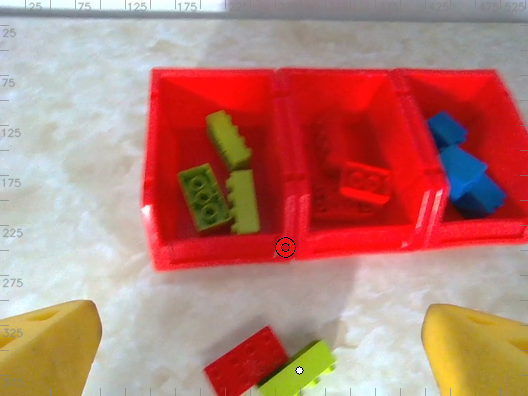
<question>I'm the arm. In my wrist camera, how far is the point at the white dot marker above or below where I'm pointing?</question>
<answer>Down 15.4 centimeters.</answer>
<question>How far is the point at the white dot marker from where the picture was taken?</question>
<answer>~24.8 centimeters.</answer>
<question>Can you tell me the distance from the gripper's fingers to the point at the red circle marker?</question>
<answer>~18.6 centimeters.</answer>
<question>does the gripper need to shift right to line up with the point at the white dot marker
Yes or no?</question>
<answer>Yes.</answer>
